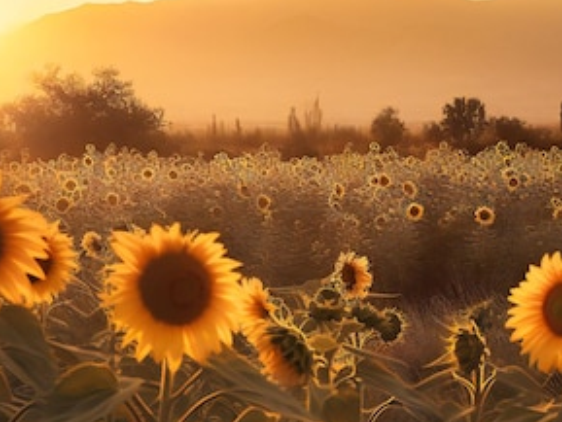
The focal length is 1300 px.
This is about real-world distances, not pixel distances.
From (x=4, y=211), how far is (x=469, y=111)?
39410 millimetres

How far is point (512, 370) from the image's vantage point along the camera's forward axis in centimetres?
295

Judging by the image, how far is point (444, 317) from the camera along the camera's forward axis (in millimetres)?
8138

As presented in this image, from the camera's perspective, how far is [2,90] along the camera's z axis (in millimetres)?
44443

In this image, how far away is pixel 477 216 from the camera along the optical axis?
10787 mm

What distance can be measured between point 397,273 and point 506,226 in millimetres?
1659

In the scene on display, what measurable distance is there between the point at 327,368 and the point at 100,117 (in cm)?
3902

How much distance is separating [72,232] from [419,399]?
9031 mm

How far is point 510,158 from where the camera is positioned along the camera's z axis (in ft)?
58.1

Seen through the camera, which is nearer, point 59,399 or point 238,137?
point 59,399

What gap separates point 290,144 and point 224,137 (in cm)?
1219

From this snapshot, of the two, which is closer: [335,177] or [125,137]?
[335,177]

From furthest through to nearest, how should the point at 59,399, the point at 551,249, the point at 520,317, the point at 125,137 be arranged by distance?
the point at 125,137 → the point at 551,249 → the point at 520,317 → the point at 59,399

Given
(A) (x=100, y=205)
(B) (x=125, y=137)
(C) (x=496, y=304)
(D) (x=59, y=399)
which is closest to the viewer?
(D) (x=59, y=399)

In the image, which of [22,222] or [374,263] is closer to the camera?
[22,222]

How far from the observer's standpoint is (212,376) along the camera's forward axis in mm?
2458

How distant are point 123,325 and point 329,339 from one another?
0.48 metres

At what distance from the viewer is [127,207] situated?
1282cm

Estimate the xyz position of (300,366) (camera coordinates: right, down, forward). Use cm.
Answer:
(4, 31, 262)

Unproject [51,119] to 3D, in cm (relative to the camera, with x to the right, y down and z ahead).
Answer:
(-722, -287, 4206)

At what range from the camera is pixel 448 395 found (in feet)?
20.6

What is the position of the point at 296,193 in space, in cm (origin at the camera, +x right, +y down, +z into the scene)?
(16, -17, 1300)

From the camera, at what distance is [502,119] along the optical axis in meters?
37.0
